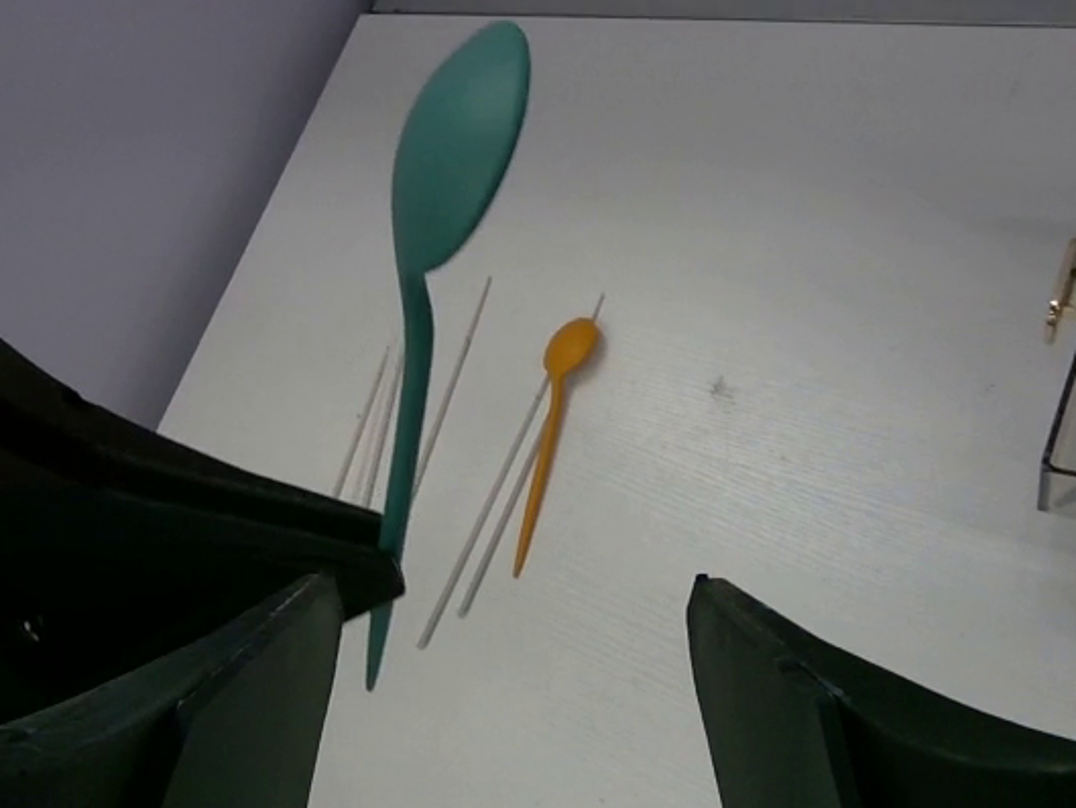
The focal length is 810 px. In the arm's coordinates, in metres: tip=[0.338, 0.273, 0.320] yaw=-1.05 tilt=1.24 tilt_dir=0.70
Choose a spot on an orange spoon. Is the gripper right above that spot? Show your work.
Orange spoon: at (558, 414)
Where the gripper would land: (796, 703)
Error right in the picture ~ -0.127 m
Error up in the picture ~ 0.186 m
Picture right, in the arm's axes = (cos(yaw), sin(yaw)) = (cos(-1.05), sin(-1.05)) = (0.498, -0.867)
Picture up, in the arm's axes = (-sin(yaw), cos(yaw)) = (0.867, 0.498)
Move = error right * picture right + error up * picture up = -0.127 * (0.498, -0.867) + 0.186 * (0.867, 0.498) = (0.098, 0.203) m
Goal = tip + move = (0.338, 0.273) + (0.098, 0.203) = (0.436, 0.476) m
Distance to move = sqrt(0.098**2 + 0.203**2) = 0.225 m
Lined up (within 0.02 m)? 0.225 >= 0.02, so no
